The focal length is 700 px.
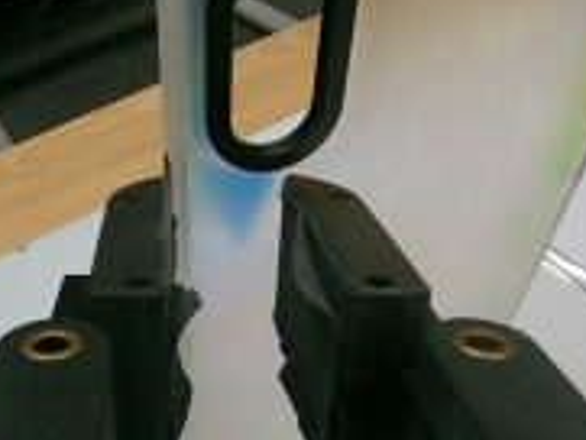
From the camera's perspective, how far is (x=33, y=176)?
0.328 m

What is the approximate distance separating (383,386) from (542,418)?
22 millimetres

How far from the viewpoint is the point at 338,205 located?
0.344 feet

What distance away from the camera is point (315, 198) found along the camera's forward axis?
10.6cm

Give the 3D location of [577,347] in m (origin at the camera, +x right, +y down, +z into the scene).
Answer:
(0.085, 0.039, 0.226)

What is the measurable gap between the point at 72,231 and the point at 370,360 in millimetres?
208

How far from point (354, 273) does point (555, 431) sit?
0.094ft

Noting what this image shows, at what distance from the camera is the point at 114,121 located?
360 mm

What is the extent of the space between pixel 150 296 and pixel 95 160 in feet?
0.885

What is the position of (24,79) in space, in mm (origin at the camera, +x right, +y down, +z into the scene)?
(-655, -346, 1653)

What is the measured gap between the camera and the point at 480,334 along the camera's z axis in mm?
82

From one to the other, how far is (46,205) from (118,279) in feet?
0.811

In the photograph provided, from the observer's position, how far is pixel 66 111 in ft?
5.080

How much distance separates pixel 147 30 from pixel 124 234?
1.835 m

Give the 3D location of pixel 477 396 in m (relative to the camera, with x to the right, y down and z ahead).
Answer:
(0.018, 0.017, 0.071)

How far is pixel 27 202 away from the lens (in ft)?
1.027

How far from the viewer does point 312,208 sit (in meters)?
0.103

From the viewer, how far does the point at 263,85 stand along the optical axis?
1.220 ft
